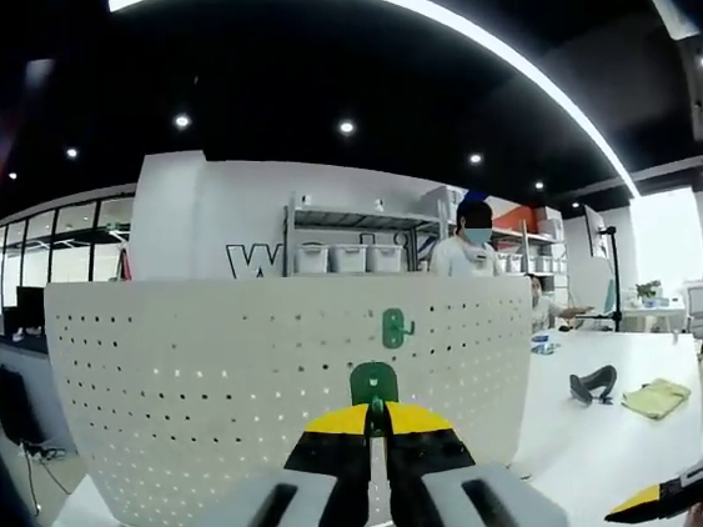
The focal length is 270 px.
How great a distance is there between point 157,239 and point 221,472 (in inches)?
98.62

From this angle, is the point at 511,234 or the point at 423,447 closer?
the point at 423,447

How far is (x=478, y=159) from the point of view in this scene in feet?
10.154

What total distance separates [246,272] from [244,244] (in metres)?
0.289

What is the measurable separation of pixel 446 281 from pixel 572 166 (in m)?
4.483

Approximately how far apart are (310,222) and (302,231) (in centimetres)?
25.3

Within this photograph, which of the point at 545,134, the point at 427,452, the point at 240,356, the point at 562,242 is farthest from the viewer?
the point at 562,242

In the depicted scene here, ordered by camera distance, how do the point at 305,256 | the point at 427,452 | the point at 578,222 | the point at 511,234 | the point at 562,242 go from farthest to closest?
the point at 578,222 > the point at 562,242 > the point at 511,234 > the point at 305,256 > the point at 427,452

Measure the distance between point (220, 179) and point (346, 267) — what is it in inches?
66.58

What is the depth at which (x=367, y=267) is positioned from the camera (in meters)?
2.355

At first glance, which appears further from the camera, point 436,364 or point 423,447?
point 436,364

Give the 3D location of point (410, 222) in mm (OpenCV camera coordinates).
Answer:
(624, -440, 2765)

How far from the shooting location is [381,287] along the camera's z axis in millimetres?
279

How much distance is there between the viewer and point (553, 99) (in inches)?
53.88

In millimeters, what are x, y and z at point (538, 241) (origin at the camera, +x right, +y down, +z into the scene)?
(2952, -399, 3423)

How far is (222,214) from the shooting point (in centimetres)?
246.9

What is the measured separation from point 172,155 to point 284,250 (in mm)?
1634

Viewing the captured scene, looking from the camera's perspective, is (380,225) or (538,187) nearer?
(380,225)

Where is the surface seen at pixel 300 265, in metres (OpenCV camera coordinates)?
(-0.421, 0.013, 2.144)

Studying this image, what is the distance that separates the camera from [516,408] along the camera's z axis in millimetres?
337

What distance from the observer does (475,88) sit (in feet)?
6.473

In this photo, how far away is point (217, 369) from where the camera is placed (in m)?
0.217

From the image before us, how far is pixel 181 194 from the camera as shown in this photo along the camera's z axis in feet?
6.944
